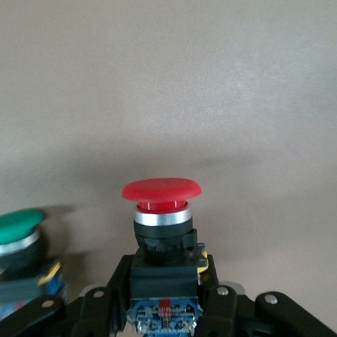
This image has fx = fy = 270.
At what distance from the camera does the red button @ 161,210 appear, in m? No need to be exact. 0.13 m or so.
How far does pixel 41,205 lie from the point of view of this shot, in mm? It's about 205 mm away.
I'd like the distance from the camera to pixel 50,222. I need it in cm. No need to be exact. Pixel 50,222 sits about 21 cm away.
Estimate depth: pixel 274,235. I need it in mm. 202 mm.
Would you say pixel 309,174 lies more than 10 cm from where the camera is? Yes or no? Yes
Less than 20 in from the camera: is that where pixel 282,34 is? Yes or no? Yes
